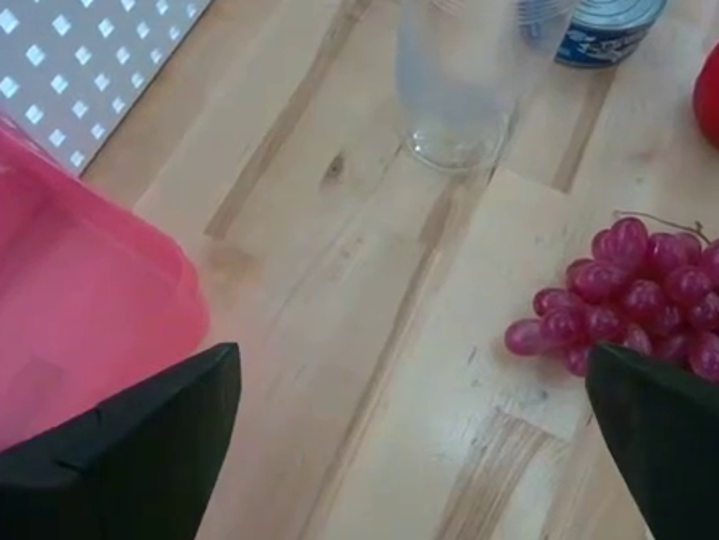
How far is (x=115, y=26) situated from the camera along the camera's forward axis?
0.281 m

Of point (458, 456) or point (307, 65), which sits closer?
point (458, 456)

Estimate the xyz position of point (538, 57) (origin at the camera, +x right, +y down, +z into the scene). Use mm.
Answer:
(77, -91, 221)

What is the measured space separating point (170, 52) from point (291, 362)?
0.696 feet

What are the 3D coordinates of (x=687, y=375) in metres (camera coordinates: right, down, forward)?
(0.056, 0.018, 0.088)

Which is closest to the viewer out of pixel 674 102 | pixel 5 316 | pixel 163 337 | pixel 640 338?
pixel 640 338

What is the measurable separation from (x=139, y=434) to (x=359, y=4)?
343mm

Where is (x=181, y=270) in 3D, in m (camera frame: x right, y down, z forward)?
(-0.078, 0.000, 0.230)

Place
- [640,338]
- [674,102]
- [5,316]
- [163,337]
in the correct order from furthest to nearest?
[674,102] → [5,316] → [163,337] → [640,338]

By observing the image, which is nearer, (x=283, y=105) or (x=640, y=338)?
(x=640, y=338)

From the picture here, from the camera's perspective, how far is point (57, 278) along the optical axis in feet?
0.933

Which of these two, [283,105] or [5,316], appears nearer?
[5,316]

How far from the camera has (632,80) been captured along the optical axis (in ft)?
1.053

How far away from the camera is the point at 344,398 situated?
0.259 m

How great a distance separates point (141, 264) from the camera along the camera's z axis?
28.6cm

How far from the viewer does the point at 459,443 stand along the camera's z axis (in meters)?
0.250

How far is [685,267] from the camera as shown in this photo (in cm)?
23.1

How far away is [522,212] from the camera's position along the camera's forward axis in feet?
0.957

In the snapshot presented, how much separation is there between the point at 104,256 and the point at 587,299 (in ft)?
0.818

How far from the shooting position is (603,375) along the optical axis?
3.96 inches

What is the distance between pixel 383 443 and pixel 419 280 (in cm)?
8.5

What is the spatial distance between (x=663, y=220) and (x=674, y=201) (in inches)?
0.61

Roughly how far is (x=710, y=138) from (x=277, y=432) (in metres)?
0.291
